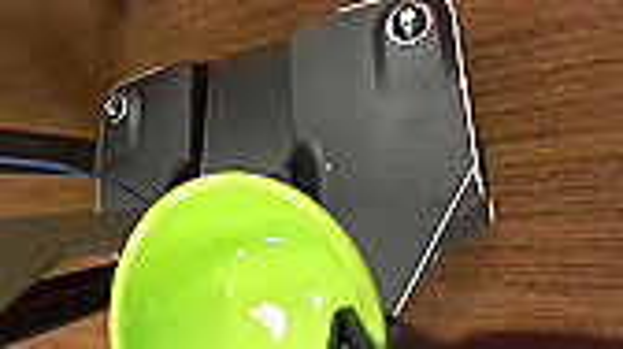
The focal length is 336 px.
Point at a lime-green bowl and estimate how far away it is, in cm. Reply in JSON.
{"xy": [235, 268], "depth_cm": 16.9}
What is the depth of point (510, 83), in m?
0.548
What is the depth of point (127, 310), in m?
0.146
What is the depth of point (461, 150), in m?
0.389
